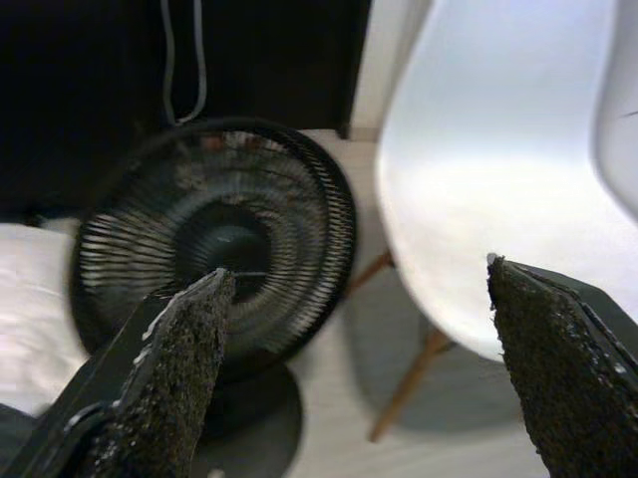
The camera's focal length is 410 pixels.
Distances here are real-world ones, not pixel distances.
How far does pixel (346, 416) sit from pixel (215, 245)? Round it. About 22 in
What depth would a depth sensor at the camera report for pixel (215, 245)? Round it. About 18 in
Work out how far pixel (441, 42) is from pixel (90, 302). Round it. About 24 in
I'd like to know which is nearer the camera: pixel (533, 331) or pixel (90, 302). Pixel (533, 331)
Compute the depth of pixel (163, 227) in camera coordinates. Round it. About 17 in
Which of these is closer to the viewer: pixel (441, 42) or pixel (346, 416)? Pixel (441, 42)
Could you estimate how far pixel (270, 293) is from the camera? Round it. About 21 in
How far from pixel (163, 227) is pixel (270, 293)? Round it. About 6 in
